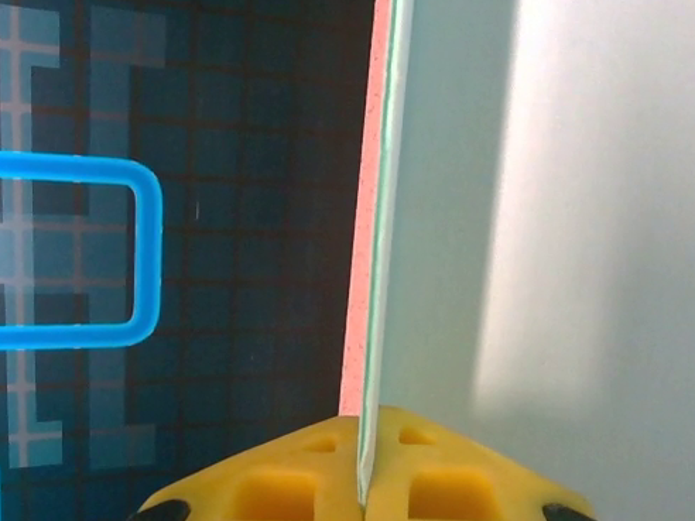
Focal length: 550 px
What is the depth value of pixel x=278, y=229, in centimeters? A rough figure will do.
41 centimeters
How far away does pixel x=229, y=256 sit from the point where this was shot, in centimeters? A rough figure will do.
40 centimeters
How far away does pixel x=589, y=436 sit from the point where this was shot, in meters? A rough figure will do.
0.11 meters
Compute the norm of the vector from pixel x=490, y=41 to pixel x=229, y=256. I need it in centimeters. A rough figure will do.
32 centimeters
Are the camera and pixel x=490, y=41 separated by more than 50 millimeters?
yes
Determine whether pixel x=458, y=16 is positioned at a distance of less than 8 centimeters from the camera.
no
